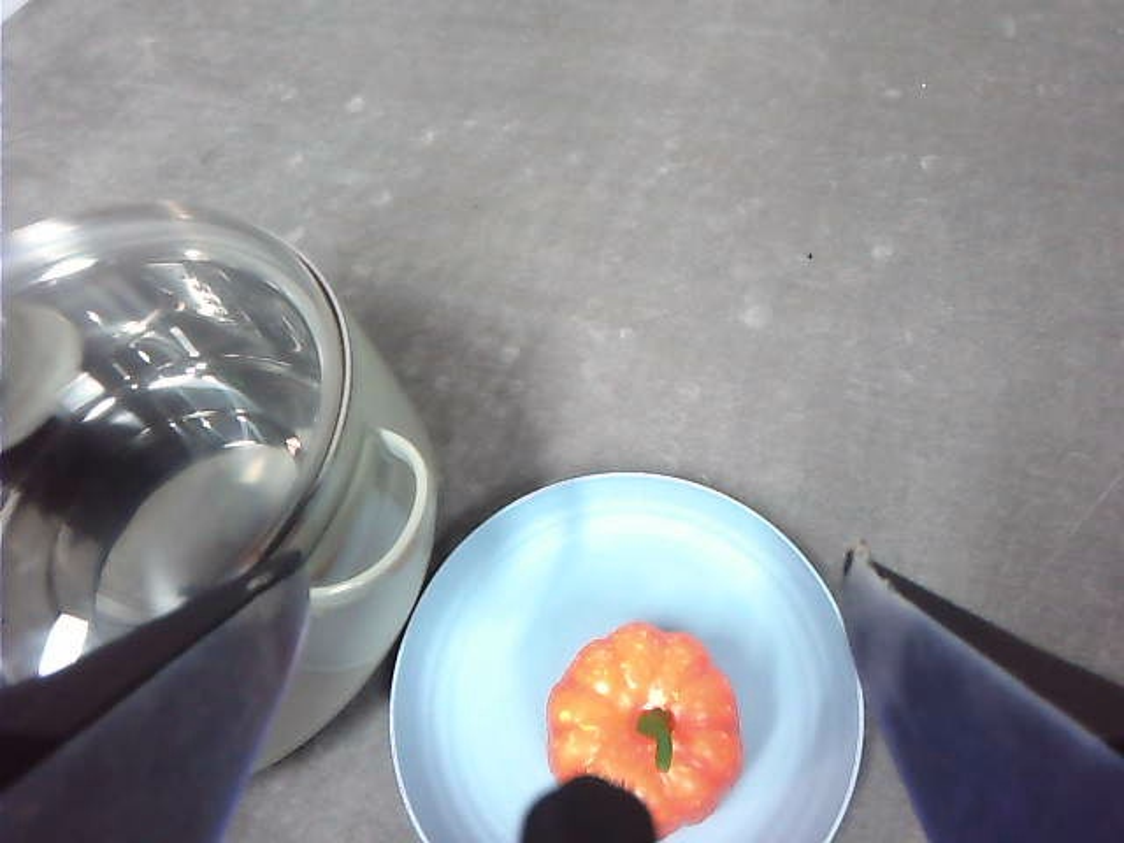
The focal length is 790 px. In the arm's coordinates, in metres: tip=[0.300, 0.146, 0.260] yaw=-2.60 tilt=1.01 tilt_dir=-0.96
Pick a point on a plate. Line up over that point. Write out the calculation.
Plate: pixel (510, 650)
Going straight down, the gripper lands at: (626, 799)
Gap right in the picture ≈ -0.054 m
Gap up in the picture ≈ 0.073 m
Picture right, in the arm's axes = (cos(yaw), sin(yaw)) = (cos(-2.60), sin(-2.60)) = (-0.857, -0.516)
Picture up, in the arm's axes = (-sin(yaw), cos(yaw)) = (0.516, -0.857)
Move = gap right × picture right + gap up × picture up = -0.054 × (-0.857, -0.516) + 0.073 × (0.516, -0.857) = (0.084, -0.035) m
Goal = tip + move = (0.300, 0.146) + (0.084, -0.035) = (0.384, 0.111) m
Length of the move = √(0.084² + (-0.035)²) = 0.091 m
Lined up to begin with (within 0.02 m)? 0.091 ≥ 0.02, so no
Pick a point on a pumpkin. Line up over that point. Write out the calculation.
Pumpkin: pixel (641, 724)
Going straight down, the gripper lands at: (626, 799)
Gap right in the picture ≈ 0.008 m
Gap up in the picture ≈ 0.025 m
Picture right, in the arm's axes = (cos(yaw), sin(yaw)) = (cos(-2.60), sin(-2.60)) = (-0.857, -0.516)
Picture up, in the arm's axes = (-sin(yaw), cos(yaw)) = (0.516, -0.857)
Move = gap right × picture right + gap up × picture up = 0.008 × (-0.857, -0.516) + 0.025 × (0.516, -0.857) = (0.006, -0.026) m
Goal = tip + move = (0.300, 0.146) + (0.006, -0.026) = (0.306, 0.120) m
Length of the move = √(0.006² + (-0.026)²) = 0.027 m
Lined up to begin with (within 0.02 m)? 0.027 ≥ 0.02, so no
